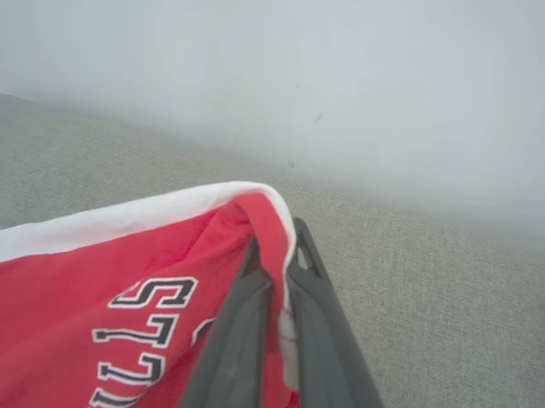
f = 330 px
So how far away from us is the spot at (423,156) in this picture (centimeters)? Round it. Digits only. 40
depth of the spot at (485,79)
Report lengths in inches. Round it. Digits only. 13
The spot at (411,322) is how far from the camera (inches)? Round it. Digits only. 9
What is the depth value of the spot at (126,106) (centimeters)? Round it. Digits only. 53
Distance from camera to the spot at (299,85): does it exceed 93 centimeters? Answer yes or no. no
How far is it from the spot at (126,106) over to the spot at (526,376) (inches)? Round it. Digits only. 23
